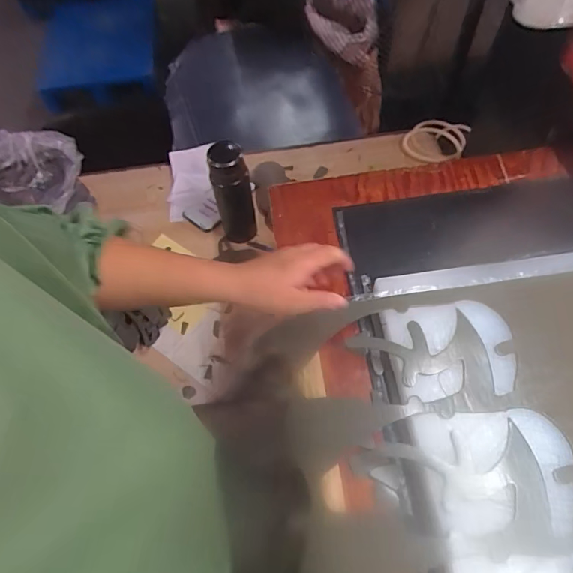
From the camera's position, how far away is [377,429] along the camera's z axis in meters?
0.44

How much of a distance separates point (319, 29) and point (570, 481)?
1758 mm

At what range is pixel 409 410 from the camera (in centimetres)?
43.7

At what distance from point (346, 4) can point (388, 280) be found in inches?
62.97

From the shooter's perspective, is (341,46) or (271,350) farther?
(341,46)

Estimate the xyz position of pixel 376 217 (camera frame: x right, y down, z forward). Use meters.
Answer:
(0.129, -0.098, 0.612)

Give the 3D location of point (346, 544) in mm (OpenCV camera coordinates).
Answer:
(56, 238, 396)

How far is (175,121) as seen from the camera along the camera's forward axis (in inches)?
63.86

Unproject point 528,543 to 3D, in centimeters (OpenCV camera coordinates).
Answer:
(21.1, 22.4, 37.3)

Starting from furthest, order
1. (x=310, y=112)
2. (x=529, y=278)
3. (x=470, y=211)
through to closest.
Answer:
(x=310, y=112)
(x=470, y=211)
(x=529, y=278)

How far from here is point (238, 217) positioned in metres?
0.88

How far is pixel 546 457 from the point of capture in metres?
0.41

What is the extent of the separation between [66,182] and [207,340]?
0.45 meters

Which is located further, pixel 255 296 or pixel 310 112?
pixel 310 112

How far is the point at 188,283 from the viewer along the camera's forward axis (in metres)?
0.44

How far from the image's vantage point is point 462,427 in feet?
1.41

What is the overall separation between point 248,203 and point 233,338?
0.876 ft

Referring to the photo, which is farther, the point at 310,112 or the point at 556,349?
the point at 310,112

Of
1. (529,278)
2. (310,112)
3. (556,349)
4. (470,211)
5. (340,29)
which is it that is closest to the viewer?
(556,349)

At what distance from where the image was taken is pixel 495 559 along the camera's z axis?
14.52 inches

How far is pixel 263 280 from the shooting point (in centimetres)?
43.9

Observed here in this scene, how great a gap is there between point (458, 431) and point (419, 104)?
43.07 inches

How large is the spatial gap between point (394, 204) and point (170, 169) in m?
0.61
